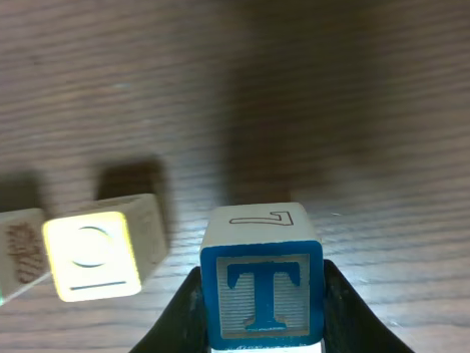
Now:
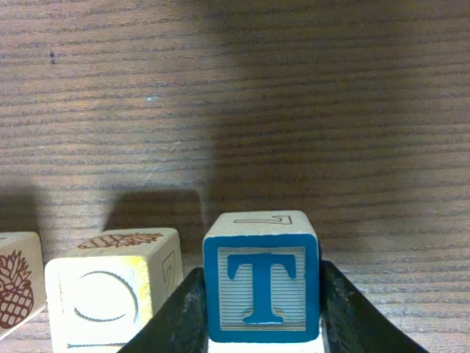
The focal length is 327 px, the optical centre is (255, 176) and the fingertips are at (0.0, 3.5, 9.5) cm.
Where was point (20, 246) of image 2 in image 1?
[27, 219]
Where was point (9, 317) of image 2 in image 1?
[25, 275]
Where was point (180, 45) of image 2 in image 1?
[140, 37]
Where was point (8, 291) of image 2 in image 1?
[22, 254]
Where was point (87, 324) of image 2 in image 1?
[83, 270]
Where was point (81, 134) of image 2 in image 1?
[66, 122]
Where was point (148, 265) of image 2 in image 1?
[125, 218]
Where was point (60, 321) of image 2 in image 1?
[62, 269]
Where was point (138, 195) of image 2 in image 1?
[121, 168]
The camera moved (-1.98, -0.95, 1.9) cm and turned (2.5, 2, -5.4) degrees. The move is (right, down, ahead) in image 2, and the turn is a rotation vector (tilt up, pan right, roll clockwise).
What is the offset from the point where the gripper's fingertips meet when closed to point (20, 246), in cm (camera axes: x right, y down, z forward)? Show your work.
In image 1: (27, 219)
Lens distortion: small
With the camera's turn undone = (27, 219) rotated by (-2.5, -2, 5.4) degrees = (4, 212)
Parallax in y = 212 - 246 = -34 px
Pixels from centre = 212 - 176 = 36 px
Depth = (focal length · move down - pixels from centre · move ahead) / parallax = (327 · (-0.95) - 36 · 1.9) / (-34) = (-310.65 - 68.4) / (-34) = -379.05 / (-34) = 11.1 cm
Right of the camera = (x - centre x) · depth / focal length = (20 - 255) · 11.1 / 327 = -8.0 cm
Down from the camera = (y - centre y) · depth / focal length = (246 - 176) · 11.1 / 327 = 2.4 cm
From the fingertips = (right, down, depth) - fingertips = (-8.0, 2.4, 11.1) - (0.0, 3.5, 9.5) = (-8.0, -1.1, 1.6) cm
Between the fingers? no
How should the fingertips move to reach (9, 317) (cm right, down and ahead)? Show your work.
In image 1: (25, 275)
Lens distortion: small
With the camera's turn undone = (25, 275) rotated by (-2.5, -2, 5.4) degrees = (-5, 270)
Parallax in y = 270 - 317 = -47 px
Pixels from centre = 270 - 176 = 94 px
Depth = (focal length · move down - pixels from centre · move ahead) / parallax = (327 · (-0.95) - 94 · 1.9) / (-47) = (-310.65 - 178.6) / (-47) = -489.25 / (-47) = 10.4 cm
Right of the camera = (x - centre x) · depth / focal length = (9 - 255) · 10.4 / 327 = -7.8 cm
Down from the camera = (y - centre y) · depth / focal length = (317 - 176) · 10.4 / 327 = 4.5 cm
From the fingertips = (right, down, depth) - fingertips = (-7.8, 4.5, 10.4) - (0.0, 3.5, 9.5) = (-7.8, 1.0, 0.9) cm
Between the fingers? no
